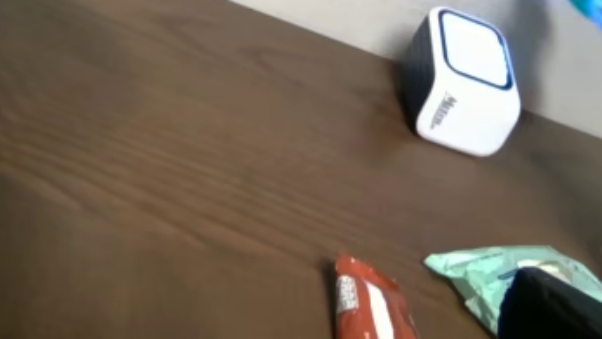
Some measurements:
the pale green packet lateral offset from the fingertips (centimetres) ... right by 16.2
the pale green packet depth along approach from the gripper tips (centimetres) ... 20.5
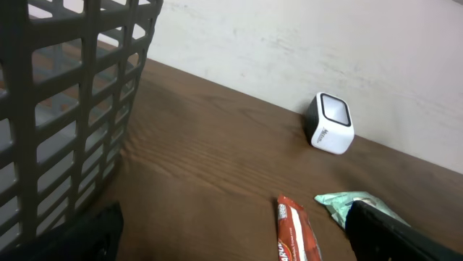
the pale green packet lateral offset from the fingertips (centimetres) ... right by 16.2
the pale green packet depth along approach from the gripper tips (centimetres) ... 20.5
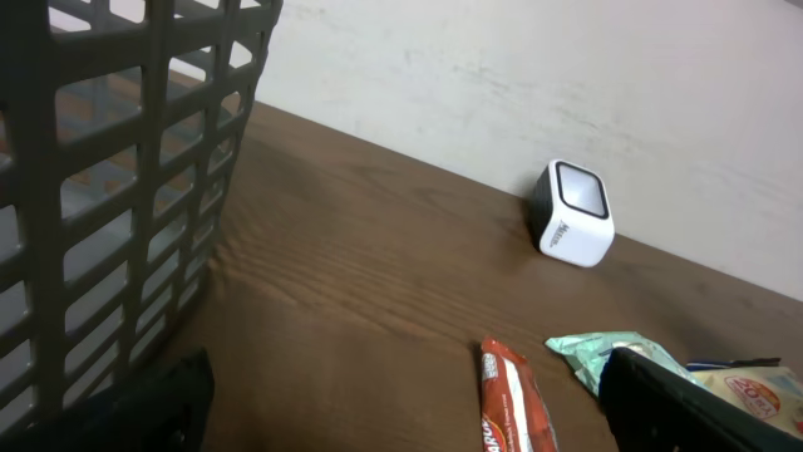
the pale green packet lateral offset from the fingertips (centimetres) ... right by 16.2
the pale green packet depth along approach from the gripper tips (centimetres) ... 20.5
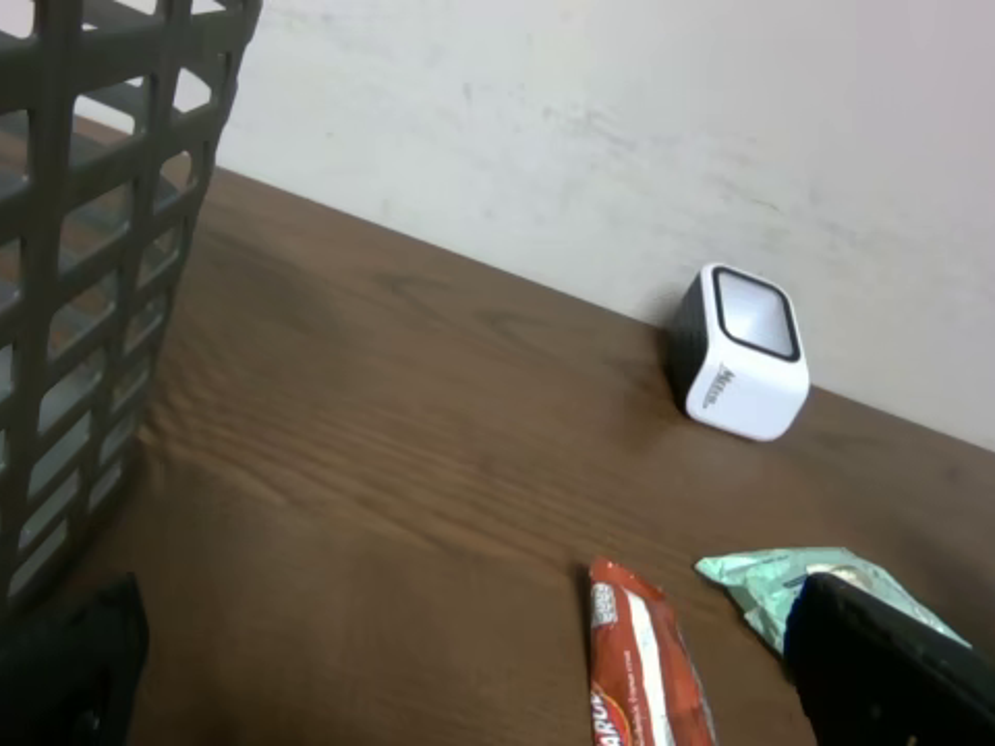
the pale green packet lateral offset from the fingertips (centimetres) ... right by 16.2
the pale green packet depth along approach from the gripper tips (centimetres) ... 20.5
